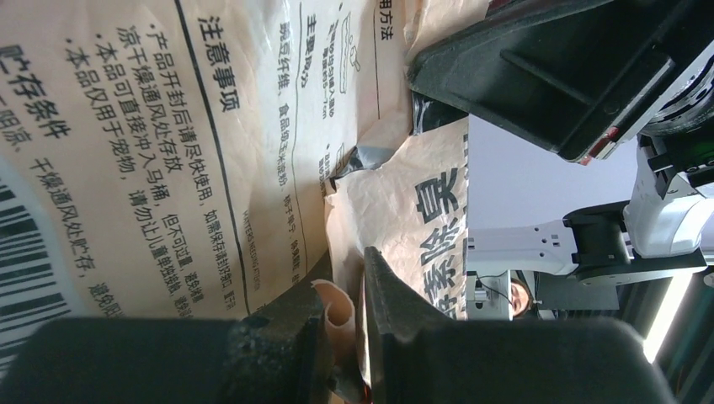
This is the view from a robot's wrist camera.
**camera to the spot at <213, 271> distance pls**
102 mm.

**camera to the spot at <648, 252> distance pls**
397 mm.

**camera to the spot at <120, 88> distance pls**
66 mm.

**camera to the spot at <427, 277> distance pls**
185 mm.

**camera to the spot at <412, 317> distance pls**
76 mm.

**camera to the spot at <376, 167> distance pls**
148 mm.

